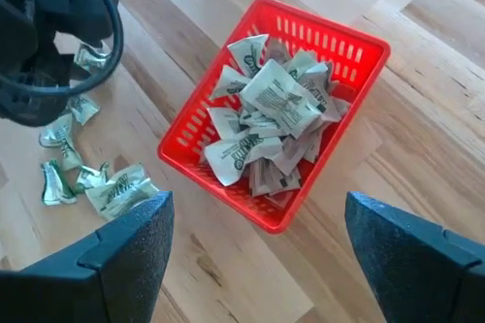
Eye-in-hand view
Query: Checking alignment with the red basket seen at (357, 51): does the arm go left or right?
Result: Right.
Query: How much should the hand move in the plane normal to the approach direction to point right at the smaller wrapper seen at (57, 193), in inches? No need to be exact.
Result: 8 inches left, then 4 inches down.
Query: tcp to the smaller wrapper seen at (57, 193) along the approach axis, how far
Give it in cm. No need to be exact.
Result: 19 centimeters.
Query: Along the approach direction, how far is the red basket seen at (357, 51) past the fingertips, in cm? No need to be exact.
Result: 15 centimeters.
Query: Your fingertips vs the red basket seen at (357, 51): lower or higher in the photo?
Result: Lower.
